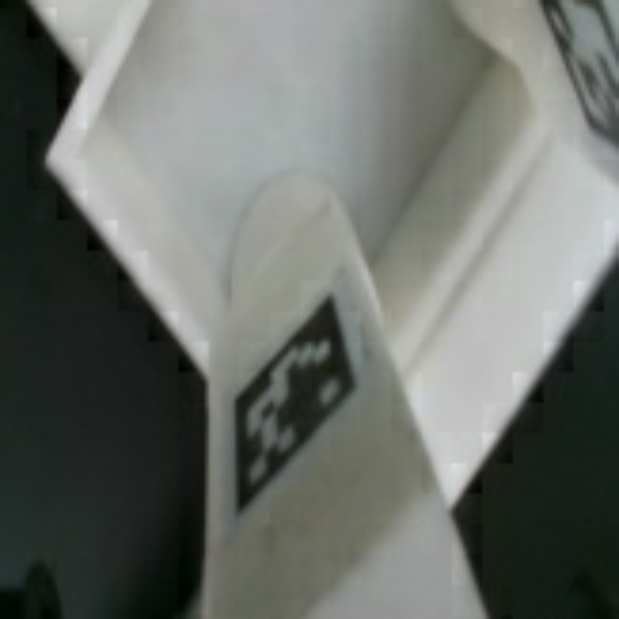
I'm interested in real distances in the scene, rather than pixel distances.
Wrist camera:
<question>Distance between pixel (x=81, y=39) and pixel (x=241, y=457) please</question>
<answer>Somewhere around 0.06 m.</answer>
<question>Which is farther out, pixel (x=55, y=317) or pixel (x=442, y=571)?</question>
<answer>I think pixel (x=55, y=317).</answer>
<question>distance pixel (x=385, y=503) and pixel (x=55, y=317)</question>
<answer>About 0.11 m.</answer>
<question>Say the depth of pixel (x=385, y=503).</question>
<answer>About 0.07 m from the camera.</answer>
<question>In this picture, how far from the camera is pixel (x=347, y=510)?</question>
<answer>0.07 m from the camera.</answer>
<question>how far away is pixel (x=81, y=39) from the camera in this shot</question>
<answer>I'd estimate 0.12 m.</answer>
